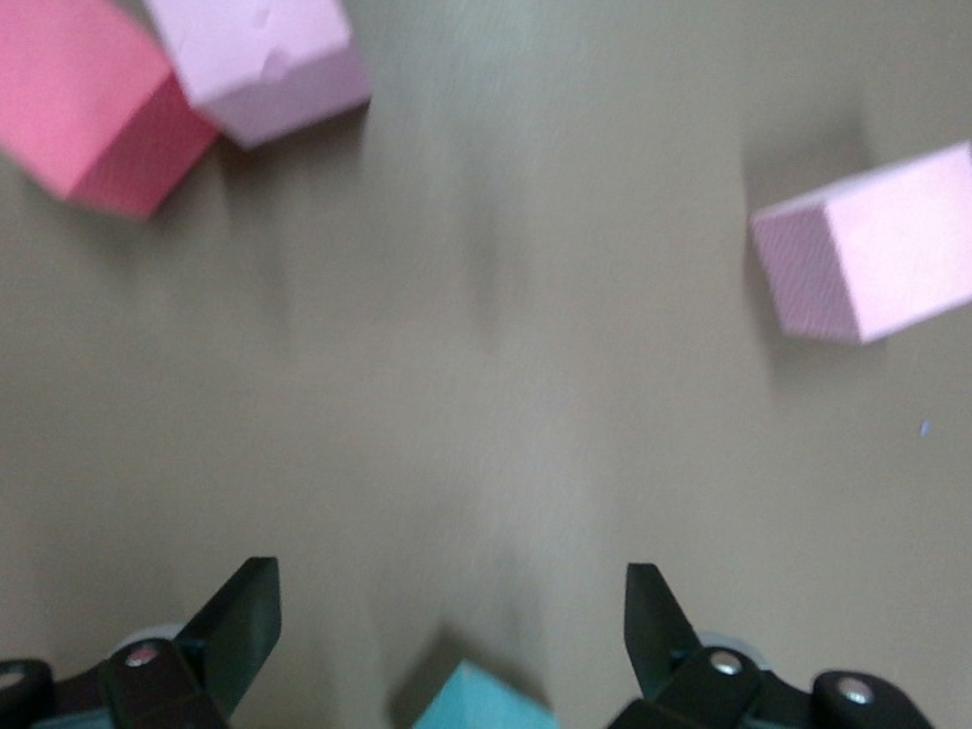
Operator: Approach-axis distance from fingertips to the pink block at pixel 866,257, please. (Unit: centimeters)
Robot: Estimated 7.7 cm.
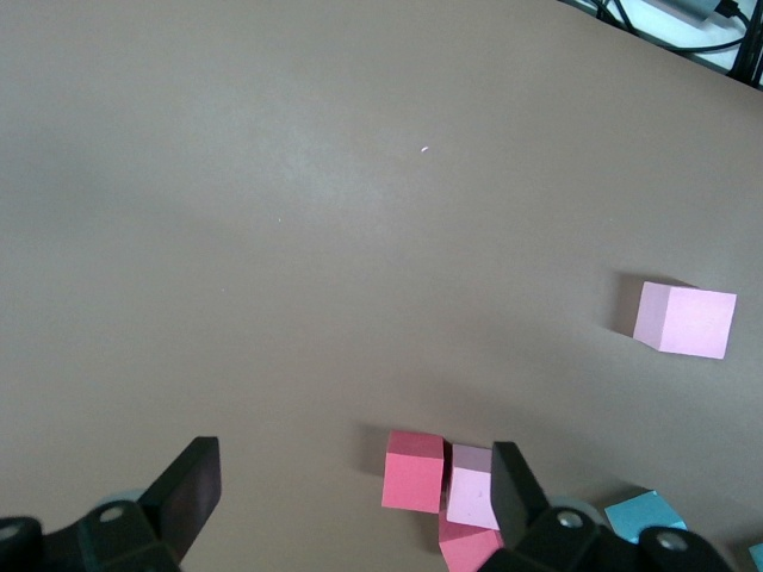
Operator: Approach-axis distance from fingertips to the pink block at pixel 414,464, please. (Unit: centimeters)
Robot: Estimated 30.0 cm.
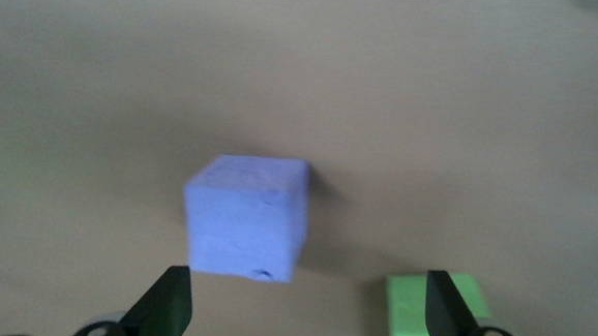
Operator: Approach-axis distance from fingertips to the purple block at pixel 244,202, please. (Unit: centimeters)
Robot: Estimated 6.2 cm.
